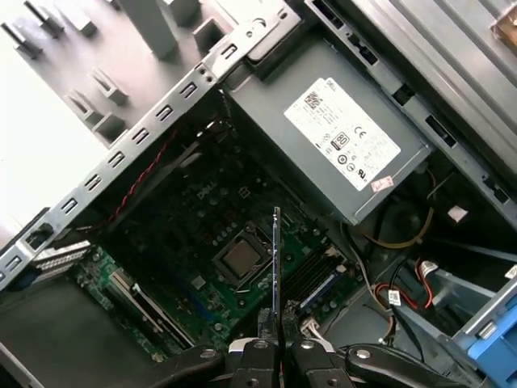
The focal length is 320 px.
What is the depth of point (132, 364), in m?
0.339
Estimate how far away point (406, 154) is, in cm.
22.7
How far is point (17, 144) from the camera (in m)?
0.380
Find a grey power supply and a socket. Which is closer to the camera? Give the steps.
Grey power supply: pixel (347, 145), depth: about 22.7 cm
Socket: pixel (240, 257), depth: about 36.2 cm
Comparison: 22.7 < 36.2
Closer to the camera: grey power supply
